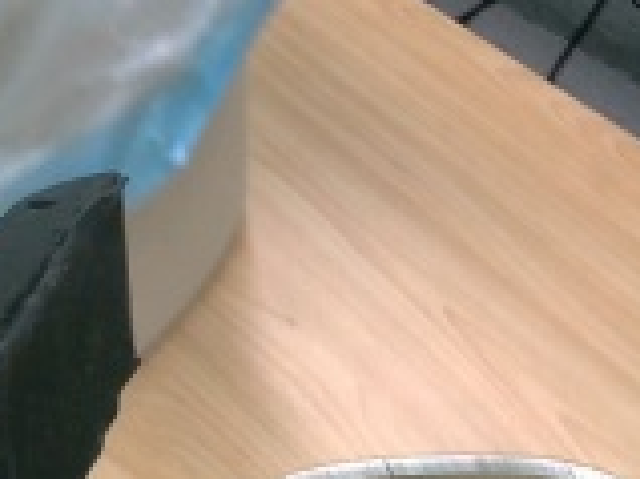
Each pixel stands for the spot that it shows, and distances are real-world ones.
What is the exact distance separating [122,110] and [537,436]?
0.243 metres

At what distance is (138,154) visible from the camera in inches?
10.61

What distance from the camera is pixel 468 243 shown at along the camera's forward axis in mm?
467

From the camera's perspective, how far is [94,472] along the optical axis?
0.383 metres

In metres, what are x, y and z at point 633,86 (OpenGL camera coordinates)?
(0.578, 0.281, -1.573)

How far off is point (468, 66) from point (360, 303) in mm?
205

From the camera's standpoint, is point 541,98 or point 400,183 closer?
point 400,183

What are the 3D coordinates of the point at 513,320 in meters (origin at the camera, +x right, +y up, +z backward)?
(0.096, -0.039, -0.437)

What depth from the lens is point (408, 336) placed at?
43.0cm

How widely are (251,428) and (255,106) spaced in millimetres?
214

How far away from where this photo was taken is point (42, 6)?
23.2 cm

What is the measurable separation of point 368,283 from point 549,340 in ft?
0.306

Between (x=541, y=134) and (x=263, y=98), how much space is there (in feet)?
0.562

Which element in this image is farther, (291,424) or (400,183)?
(400,183)

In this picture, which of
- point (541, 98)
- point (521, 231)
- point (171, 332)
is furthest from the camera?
point (541, 98)

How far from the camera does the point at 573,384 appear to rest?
41.5 centimetres

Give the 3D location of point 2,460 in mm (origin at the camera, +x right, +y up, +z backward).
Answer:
(-24, -17, -69)

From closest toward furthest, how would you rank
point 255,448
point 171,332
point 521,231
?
point 255,448 < point 171,332 < point 521,231

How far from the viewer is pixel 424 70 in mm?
561

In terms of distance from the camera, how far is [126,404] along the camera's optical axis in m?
0.404

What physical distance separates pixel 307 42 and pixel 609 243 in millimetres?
237

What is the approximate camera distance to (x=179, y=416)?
1.315 feet

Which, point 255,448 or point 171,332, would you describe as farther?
point 171,332
